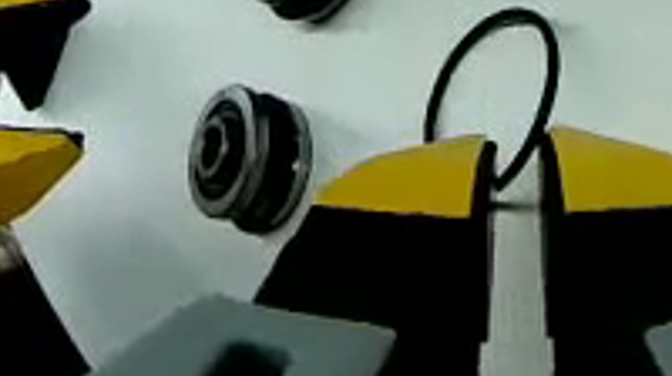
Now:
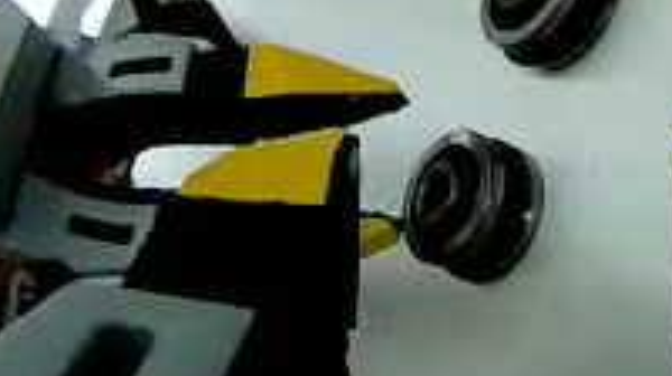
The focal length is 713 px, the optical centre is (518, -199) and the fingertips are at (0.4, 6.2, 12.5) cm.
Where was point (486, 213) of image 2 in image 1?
[253, 165]
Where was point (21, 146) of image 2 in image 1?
out of view
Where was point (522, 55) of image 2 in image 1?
[283, 8]
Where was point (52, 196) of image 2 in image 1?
out of view
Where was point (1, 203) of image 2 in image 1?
out of view
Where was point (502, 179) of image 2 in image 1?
[266, 131]
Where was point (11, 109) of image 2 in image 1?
out of view
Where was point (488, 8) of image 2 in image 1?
out of view
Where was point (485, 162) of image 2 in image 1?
[249, 115]
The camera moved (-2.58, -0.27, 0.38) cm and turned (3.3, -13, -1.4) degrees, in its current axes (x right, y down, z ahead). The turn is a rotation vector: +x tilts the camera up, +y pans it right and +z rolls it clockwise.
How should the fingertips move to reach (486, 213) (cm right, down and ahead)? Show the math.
Match in image 1: (253, 165)
Lens distortion: too large to triangulate
Depth by eye ≈ 15.9 cm
Right of the camera ≈ -0.8 cm
Down from the camera ≈ 10.4 cm
From the fingertips = (right, down, depth) − fingertips = (-0.8, 10.4, 15.9) − (0.4, 6.2, 12.5) = (-1.2, 4.2, 3.4) cm
Between the fingers? no
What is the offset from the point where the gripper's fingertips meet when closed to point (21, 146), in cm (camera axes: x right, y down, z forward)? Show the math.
Match in image 1: out of view, so can't triangulate
Depth by eye ≈ 15.5 cm
Right of the camera ≈ -14.7 cm
Down from the camera ≈ 10.2 cm
From the fingertips = (right, down, depth) − fingertips = (-14.7, 10.2, 15.5) − (0.4, 6.2, 12.5) = (-15.1, 4.0, 3.0) cm
Between the fingers? no
